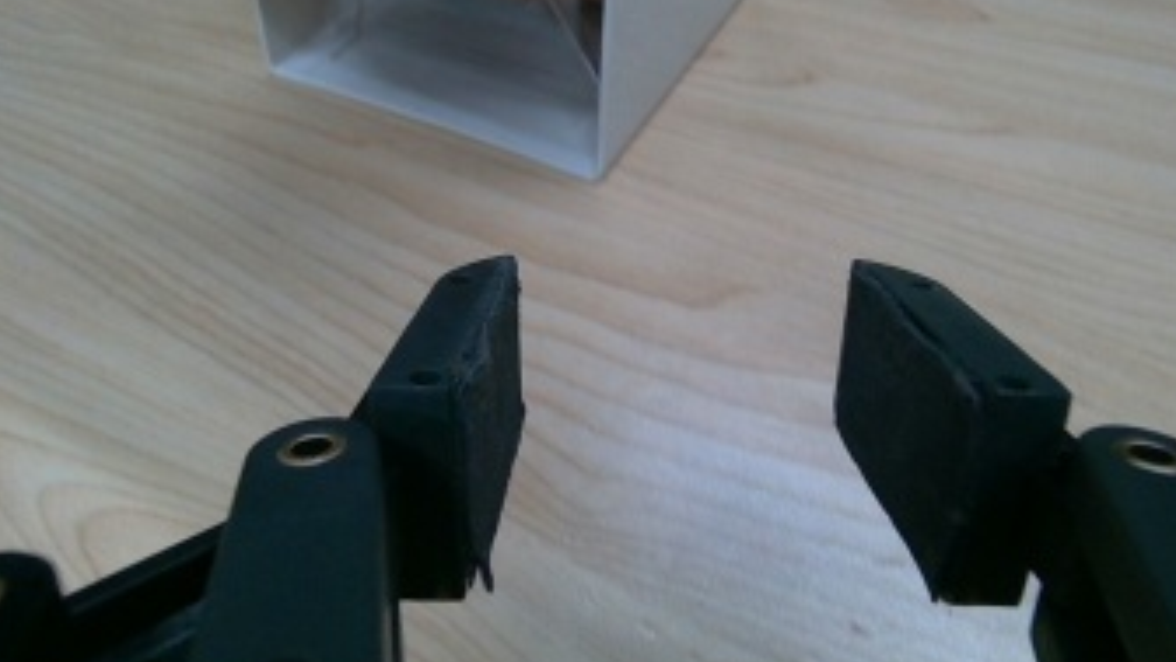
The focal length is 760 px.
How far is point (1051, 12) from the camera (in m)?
0.279
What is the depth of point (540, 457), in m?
0.176
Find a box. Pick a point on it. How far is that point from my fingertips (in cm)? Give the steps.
Where the fingertips would meet: pixel (678, 338), depth ≈ 11.2 cm
Box: pixel (540, 68), depth ≈ 26.7 cm
Ahead = object depth - fingertip depth = 26.7 - 11.2 = 15.5 cm
Right of the fingertips ≈ -3.6 cm
Down from the fingertips ≈ -8.5 cm
Distance = sqrt(ahead^2 + right^2 + down^2) = sqrt(15.5^2 + (-3.6)^2 + (-8.5)^2) = 18.0 cm
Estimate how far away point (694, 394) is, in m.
0.184
